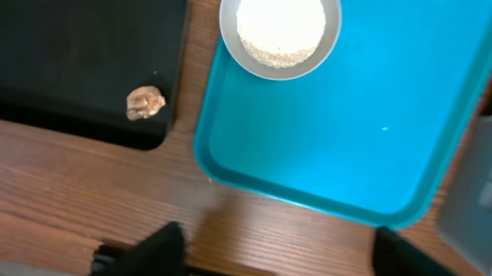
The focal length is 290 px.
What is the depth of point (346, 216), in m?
0.369
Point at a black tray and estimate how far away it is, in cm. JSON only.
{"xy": [88, 25], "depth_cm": 33.3}
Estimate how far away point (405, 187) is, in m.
0.377
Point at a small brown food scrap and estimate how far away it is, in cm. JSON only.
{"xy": [146, 100], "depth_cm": 33.7}
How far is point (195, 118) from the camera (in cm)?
35.9
